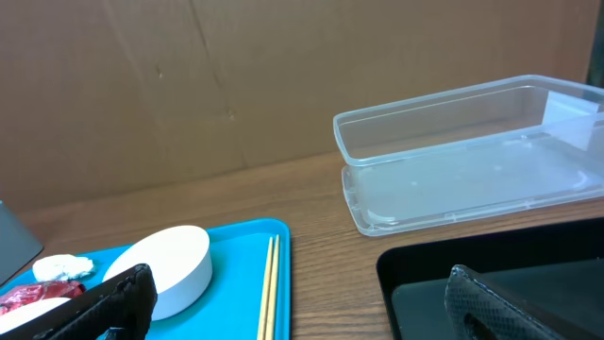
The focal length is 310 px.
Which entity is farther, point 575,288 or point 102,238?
point 102,238

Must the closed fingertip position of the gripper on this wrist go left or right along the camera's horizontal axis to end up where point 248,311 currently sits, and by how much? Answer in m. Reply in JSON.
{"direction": "left", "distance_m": 0.052}

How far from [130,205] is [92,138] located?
16.1cm

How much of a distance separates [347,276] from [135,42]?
527mm

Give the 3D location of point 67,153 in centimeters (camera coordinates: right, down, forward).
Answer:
(-49.0, -3.2, 64.1)

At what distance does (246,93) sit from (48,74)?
0.37 metres

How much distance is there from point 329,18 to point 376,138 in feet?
0.73

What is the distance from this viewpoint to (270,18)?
0.53 meters

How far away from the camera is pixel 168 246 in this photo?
387 mm

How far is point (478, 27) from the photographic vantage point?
53.3cm

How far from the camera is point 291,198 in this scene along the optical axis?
50.8 cm

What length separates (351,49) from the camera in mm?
549

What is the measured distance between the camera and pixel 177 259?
1.222ft

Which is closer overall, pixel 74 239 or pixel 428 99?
pixel 428 99

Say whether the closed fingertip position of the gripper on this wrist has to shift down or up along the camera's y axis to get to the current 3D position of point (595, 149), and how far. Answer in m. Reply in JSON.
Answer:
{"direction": "up", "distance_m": 0.056}

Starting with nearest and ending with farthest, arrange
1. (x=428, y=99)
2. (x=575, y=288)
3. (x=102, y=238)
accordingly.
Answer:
(x=575, y=288) < (x=428, y=99) < (x=102, y=238)

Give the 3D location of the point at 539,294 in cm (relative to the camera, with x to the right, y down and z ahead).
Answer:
(20.9, 10.9, 26.4)

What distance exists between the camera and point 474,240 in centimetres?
28.4

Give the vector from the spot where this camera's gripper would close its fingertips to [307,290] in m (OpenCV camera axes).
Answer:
(0.009, 0.096, 0.233)

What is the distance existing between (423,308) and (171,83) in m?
0.54

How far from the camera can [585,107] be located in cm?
39.1

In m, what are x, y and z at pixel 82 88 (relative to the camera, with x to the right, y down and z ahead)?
(-0.412, -0.153, 0.577)

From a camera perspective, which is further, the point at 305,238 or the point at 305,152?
the point at 305,152

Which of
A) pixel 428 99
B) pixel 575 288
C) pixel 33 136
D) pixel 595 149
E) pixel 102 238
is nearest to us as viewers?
pixel 575 288

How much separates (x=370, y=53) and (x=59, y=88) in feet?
1.93

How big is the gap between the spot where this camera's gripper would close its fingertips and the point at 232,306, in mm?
265

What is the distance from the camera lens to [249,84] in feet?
1.89
